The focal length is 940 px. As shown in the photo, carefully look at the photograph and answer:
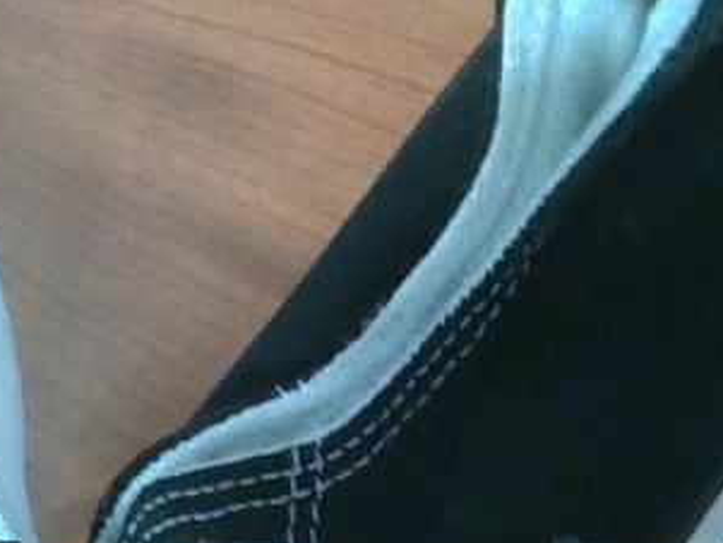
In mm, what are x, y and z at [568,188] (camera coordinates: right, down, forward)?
(21, -8, 97)

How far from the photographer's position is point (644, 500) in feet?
0.336

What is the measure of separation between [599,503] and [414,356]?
26 millimetres

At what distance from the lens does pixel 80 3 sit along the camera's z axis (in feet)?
0.716

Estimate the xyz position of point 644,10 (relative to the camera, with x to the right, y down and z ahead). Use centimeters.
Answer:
(2.7, -2.5, 9.1)

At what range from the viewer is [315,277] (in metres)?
0.133

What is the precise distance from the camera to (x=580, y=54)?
92 mm

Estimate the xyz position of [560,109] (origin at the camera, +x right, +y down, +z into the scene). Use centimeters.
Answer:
(1.9, -1.6, 9.5)

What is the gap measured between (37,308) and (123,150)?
4.2 cm

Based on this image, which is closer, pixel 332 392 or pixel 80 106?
pixel 332 392

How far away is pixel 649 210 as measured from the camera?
10.1 centimetres

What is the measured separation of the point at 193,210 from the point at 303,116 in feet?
0.101

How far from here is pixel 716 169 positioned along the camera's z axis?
99mm

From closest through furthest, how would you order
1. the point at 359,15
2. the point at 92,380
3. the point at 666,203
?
the point at 666,203, the point at 359,15, the point at 92,380

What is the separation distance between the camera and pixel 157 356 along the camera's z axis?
0.615 ft

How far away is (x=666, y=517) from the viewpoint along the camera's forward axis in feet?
0.336

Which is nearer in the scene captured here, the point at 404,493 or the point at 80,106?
the point at 404,493

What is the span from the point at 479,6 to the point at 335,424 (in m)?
0.082

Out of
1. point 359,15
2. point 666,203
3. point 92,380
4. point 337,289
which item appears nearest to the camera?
point 666,203

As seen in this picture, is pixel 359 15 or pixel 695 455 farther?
pixel 359 15

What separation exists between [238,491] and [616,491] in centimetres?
4.2

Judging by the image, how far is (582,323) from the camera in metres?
0.105
